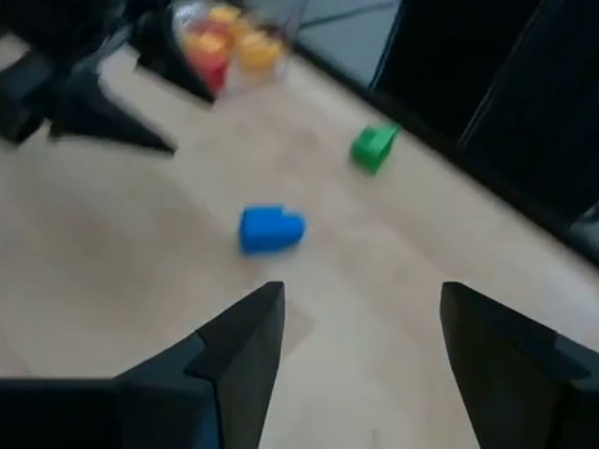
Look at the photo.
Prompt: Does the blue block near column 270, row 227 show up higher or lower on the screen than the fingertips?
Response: higher

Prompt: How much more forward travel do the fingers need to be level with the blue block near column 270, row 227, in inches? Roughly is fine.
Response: 10 in

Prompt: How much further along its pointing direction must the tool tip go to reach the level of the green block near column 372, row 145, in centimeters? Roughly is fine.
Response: 39 cm

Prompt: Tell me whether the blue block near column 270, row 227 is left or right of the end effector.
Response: left

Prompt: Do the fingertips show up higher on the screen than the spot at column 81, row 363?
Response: yes

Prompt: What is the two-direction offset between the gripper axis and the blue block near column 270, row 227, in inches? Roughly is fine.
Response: left 2 in, then down 3 in

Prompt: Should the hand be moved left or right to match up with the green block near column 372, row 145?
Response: right

